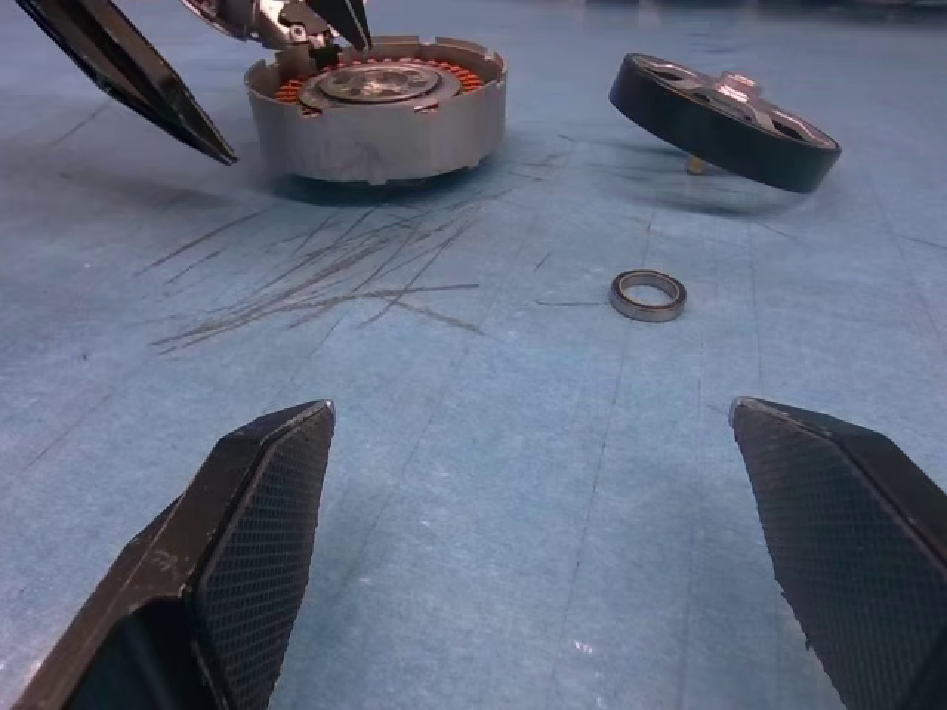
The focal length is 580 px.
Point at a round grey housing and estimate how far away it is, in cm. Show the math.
Position in the image: (432, 133)
Endpoints: (256, 127), (505, 94)
Apparent size = sqrt((505 - 256)^2 + (127 - 94)^2) = 251 px
True size ≈ 9.1 cm
Distance = focal length * true size / apparent size = 580 * 9.1 / 251 = 21.0 cm
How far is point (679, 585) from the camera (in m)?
0.103
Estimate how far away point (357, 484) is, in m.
0.119
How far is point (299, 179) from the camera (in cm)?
22.4
